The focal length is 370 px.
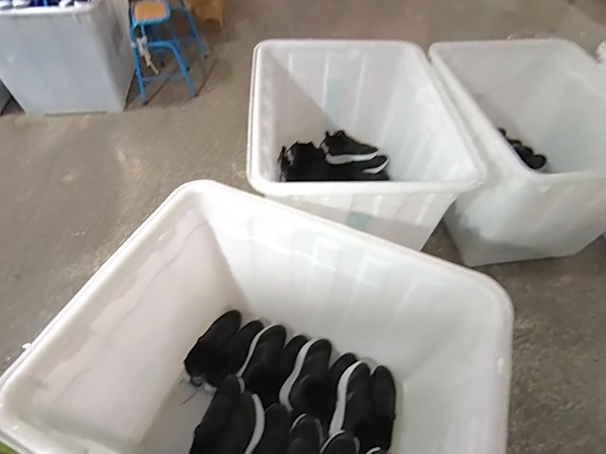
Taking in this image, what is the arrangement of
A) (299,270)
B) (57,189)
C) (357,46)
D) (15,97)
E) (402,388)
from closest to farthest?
1. (299,270)
2. (402,388)
3. (357,46)
4. (57,189)
5. (15,97)

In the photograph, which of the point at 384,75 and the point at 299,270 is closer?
the point at 299,270

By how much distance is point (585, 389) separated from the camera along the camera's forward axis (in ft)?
4.542

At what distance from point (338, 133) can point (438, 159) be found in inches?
26.51

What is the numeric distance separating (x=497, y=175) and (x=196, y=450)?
1.387 m

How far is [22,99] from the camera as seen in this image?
7.441 feet

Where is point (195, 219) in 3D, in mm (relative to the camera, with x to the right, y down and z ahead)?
(-330, -24, 1127)

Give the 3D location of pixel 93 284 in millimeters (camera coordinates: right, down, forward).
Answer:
(-506, 138, 890)

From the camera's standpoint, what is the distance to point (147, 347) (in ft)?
3.731

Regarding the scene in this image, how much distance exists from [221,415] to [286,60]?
5.080 feet

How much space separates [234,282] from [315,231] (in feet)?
1.691

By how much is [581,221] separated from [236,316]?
4.733 feet

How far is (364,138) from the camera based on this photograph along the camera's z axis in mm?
2008

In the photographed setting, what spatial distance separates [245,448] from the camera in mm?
1163

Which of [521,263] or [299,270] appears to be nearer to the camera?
[299,270]

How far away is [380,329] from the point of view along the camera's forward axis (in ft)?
3.880

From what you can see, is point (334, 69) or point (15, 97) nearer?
point (334, 69)

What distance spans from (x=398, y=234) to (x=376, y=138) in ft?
2.521

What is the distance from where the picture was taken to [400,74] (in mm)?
1789

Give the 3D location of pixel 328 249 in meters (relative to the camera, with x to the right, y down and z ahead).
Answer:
(0.074, 0.066, 1.059)

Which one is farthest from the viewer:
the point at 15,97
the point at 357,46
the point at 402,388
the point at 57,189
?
the point at 15,97

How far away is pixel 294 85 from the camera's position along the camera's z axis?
187.0 cm

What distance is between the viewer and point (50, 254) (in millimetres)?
1704
